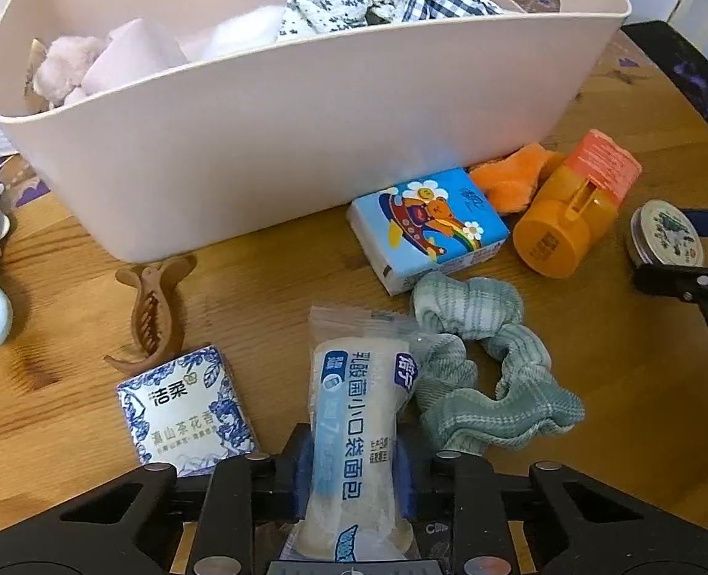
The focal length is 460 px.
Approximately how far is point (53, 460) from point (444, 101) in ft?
0.785

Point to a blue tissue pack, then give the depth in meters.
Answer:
[431, 227], 0.213 meters

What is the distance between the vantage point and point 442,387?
0.572 ft

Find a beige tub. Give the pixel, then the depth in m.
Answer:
[256,126], 0.150 m

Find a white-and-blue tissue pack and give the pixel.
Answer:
(185, 408)

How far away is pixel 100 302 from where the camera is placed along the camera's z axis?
20.8cm

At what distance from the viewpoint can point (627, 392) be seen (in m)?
0.207

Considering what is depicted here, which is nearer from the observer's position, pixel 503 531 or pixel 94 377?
pixel 503 531

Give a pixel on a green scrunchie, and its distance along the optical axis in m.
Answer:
[483, 365], 0.202 m

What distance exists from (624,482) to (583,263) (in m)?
0.123

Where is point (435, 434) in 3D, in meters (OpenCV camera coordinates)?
(0.029, 0.052, 0.155)

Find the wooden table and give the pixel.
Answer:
(16, 267)

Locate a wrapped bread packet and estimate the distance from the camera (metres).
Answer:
(354, 414), 0.135 metres

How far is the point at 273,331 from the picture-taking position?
209mm

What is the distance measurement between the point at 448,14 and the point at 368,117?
0.071 meters

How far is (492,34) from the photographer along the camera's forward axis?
14.4cm

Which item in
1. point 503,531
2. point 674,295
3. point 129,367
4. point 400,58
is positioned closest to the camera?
point 503,531

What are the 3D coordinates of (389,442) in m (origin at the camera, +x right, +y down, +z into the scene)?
(0.011, 0.046, 0.132)

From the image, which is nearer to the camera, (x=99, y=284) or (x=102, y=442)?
(x=102, y=442)

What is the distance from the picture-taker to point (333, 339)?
149mm

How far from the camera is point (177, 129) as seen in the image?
0.443ft

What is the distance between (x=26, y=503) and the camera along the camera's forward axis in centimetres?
16.1

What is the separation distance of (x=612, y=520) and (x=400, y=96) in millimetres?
153
